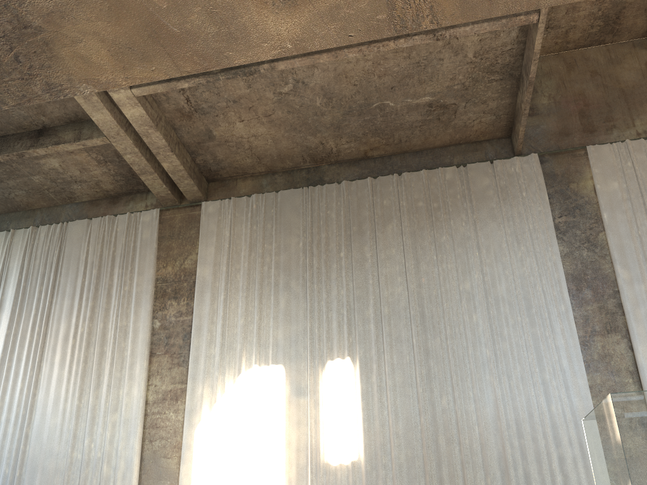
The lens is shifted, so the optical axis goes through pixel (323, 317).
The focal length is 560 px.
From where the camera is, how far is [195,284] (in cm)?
1262

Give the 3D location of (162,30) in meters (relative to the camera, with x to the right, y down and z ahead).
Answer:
(-0.98, -1.75, 3.38)

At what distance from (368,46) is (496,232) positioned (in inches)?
176

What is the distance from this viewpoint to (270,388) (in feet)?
36.5

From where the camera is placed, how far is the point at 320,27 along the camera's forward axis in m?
3.39

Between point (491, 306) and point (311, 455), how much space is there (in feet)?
14.8

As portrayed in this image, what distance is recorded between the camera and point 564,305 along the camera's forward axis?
417 inches

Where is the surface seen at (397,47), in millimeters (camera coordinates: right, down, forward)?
(1270, -4620, 9501)

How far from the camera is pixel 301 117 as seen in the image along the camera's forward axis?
11.7m

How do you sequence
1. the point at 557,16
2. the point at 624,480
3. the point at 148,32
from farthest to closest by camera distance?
the point at 624,480 → the point at 557,16 → the point at 148,32

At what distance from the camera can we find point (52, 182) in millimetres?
13522

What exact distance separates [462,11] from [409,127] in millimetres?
9106

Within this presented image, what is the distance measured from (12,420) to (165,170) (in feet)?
21.3

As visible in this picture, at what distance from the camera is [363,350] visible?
11014 millimetres

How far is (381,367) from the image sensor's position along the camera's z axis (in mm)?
10873

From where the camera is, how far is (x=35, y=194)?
13.9 metres

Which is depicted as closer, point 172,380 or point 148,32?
point 148,32

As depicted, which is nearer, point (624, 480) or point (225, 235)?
point (225, 235)

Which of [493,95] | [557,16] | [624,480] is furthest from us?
[624,480]

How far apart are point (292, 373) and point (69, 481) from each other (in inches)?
198

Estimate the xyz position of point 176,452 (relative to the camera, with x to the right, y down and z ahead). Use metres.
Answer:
(-2.96, 2.72, 11.18)

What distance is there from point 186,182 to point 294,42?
9.85 m

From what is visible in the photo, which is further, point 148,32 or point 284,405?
point 284,405
